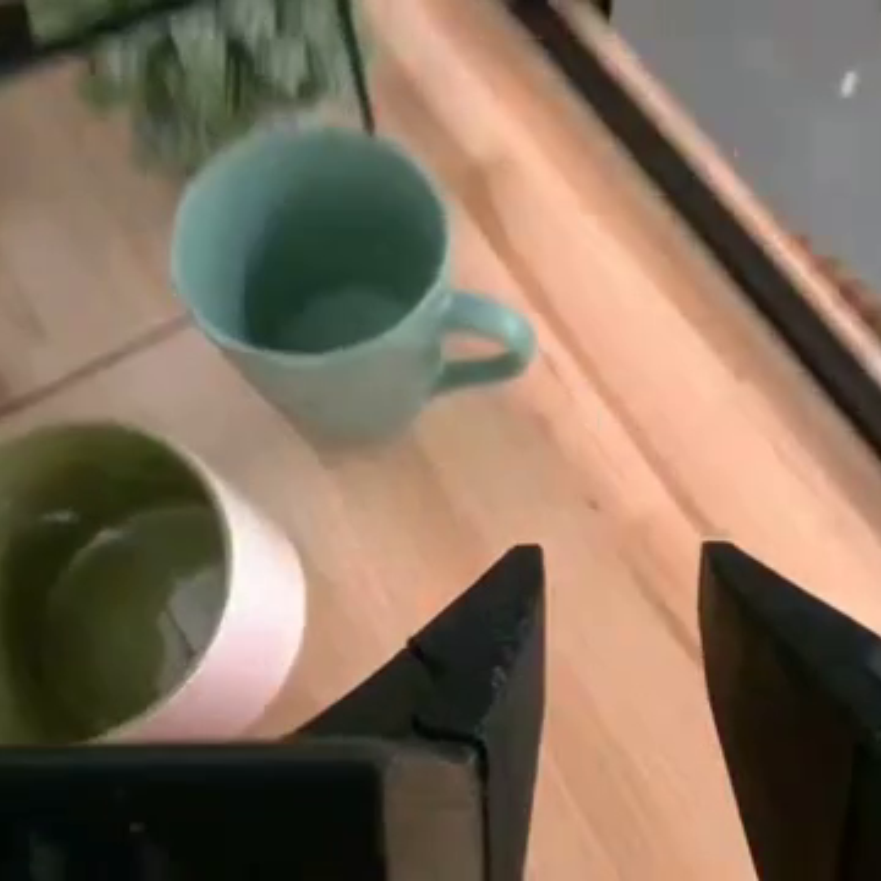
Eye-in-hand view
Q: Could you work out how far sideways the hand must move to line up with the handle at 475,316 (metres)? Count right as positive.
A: -0.04
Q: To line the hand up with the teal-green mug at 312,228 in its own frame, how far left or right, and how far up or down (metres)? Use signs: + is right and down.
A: (-0.10, -0.03)
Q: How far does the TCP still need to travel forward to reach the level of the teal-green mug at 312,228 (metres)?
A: 0.21
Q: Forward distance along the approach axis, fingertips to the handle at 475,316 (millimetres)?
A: 162
